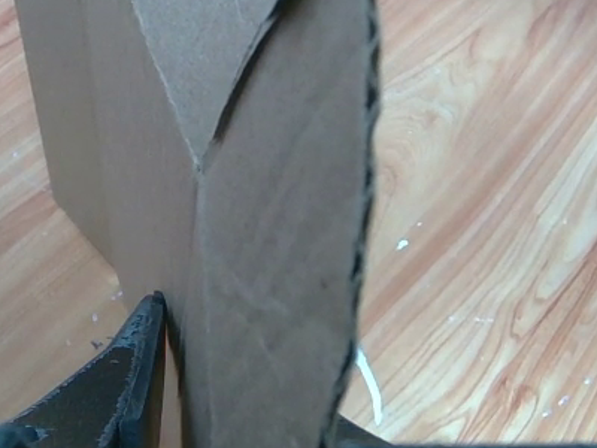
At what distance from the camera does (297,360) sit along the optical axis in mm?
63

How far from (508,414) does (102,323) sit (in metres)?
0.174

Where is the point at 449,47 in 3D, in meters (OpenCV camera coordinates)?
(0.086, -0.103, 0.397)

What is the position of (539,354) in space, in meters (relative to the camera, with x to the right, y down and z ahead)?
(0.105, 0.058, 0.306)

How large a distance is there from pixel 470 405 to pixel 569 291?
0.083 metres

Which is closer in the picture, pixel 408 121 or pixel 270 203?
pixel 270 203

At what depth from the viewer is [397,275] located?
0.307 metres

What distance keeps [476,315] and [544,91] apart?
159 mm

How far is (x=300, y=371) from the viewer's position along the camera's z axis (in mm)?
62

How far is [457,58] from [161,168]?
0.323 m

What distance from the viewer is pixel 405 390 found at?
0.913 feet

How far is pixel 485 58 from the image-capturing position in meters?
0.400

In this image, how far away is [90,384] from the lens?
0.089 meters

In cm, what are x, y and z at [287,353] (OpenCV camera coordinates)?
(-0.1, 1.3, 6.4)

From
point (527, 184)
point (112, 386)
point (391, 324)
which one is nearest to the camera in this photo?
point (112, 386)

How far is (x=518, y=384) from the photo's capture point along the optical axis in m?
0.295

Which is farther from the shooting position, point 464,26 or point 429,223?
point 464,26

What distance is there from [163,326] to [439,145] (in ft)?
0.842

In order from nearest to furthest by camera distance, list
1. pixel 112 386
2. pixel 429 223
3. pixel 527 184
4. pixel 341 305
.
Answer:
pixel 341 305
pixel 112 386
pixel 429 223
pixel 527 184

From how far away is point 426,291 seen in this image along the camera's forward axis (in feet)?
1.005

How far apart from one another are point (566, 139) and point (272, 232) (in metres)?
0.350

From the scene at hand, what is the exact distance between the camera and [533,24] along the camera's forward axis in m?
0.427

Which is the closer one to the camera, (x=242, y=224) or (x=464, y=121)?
(x=242, y=224)
